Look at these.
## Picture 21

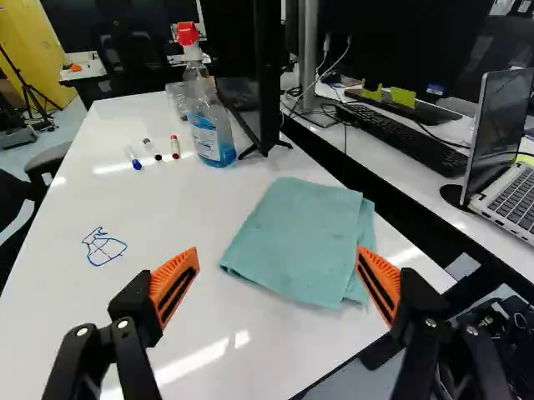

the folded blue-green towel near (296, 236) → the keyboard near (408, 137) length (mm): 467
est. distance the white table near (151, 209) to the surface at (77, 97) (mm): 4948
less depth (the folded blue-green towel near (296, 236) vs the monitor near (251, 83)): folded blue-green towel
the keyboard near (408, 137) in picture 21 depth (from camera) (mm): 541
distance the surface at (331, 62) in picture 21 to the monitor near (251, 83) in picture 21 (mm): 442
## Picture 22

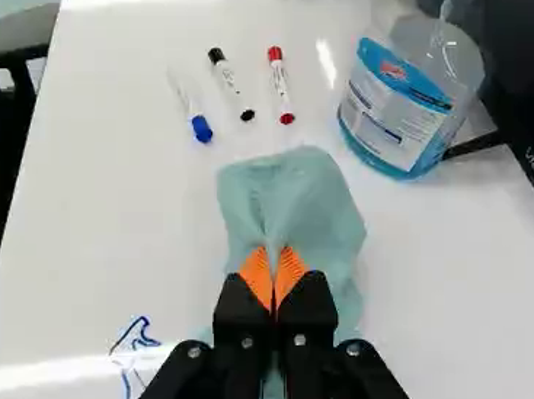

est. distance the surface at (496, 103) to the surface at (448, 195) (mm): 96
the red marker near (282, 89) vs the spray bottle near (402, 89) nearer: spray bottle
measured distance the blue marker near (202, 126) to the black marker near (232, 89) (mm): 65
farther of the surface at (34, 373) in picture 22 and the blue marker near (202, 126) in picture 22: blue marker near (202, 126) in picture 22
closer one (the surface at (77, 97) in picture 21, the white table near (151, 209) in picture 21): white table near (151, 209) in picture 21
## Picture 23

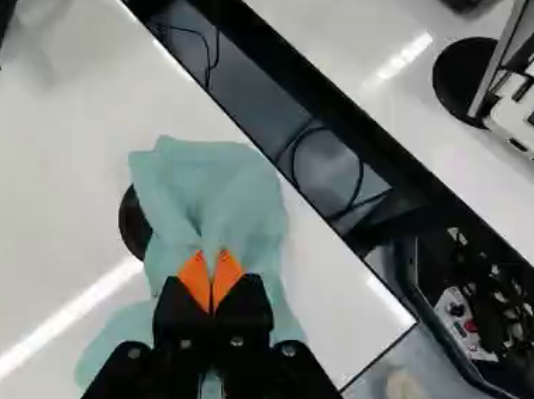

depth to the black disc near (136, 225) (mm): 269
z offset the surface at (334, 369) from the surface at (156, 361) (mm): 144
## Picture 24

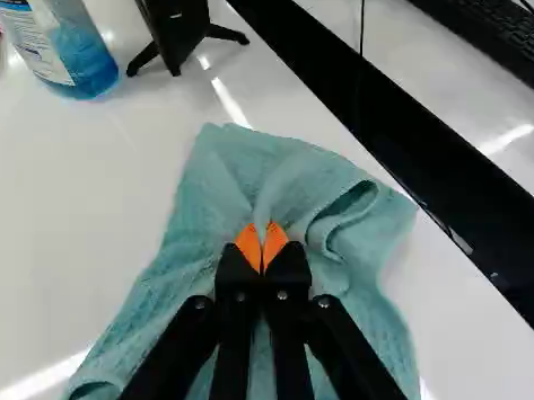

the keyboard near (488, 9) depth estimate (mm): 337
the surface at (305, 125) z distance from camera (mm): 276
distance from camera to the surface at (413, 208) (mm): 213
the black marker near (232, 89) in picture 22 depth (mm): 393
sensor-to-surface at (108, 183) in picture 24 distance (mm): 236
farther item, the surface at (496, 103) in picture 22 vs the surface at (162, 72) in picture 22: surface at (162, 72) in picture 22
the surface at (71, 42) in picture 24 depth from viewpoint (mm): 237
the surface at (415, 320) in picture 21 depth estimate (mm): 106
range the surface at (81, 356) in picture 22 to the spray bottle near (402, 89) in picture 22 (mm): 318
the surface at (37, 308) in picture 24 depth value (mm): 186
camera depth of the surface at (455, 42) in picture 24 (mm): 345
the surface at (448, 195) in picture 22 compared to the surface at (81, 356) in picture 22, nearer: surface at (81, 356) in picture 22
